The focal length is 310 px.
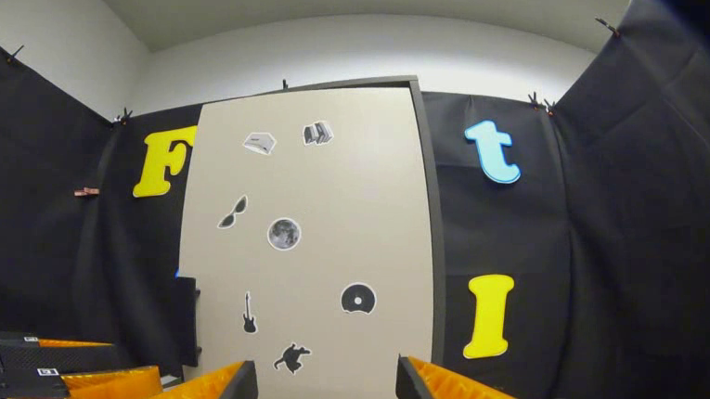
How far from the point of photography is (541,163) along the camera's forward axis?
36.75 inches

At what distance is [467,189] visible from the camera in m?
0.90

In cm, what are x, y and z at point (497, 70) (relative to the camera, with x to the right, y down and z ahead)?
(76.3, -78.6, 131.9)

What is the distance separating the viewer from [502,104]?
3.371ft

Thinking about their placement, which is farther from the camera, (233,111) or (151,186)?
(151,186)

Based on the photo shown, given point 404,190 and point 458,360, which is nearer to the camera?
point 404,190

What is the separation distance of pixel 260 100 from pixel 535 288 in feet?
3.20

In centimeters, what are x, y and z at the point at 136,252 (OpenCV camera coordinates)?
(-71.7, 18.5, 78.0)

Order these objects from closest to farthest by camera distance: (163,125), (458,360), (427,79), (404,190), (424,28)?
(404,190)
(458,360)
(163,125)
(427,79)
(424,28)

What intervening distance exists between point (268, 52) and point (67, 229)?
1431 mm

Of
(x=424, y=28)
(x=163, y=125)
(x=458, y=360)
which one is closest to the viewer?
(x=458, y=360)

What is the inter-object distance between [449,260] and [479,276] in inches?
4.63

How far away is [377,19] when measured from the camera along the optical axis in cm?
154.1

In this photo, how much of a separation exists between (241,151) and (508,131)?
0.95m

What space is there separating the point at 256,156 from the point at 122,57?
1813 mm

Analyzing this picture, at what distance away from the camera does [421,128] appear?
0.42 metres

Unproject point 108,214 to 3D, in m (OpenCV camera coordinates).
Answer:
(-0.897, 0.038, 0.818)

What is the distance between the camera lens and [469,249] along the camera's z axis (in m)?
0.86

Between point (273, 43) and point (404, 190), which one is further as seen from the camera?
point (273, 43)

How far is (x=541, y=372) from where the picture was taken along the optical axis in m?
0.72

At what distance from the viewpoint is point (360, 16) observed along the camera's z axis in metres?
1.56

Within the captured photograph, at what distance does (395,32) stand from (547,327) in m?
1.76

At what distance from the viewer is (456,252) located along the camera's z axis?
852 millimetres
